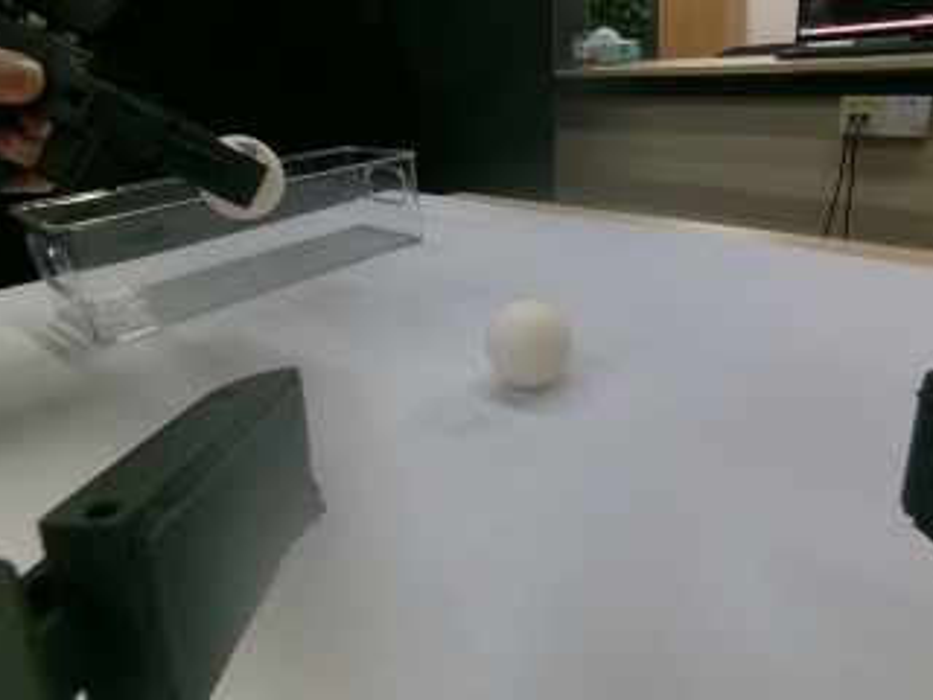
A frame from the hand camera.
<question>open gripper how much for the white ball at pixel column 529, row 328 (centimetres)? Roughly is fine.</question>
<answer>About 4 centimetres</answer>
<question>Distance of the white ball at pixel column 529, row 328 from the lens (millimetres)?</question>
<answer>About 276 millimetres</answer>
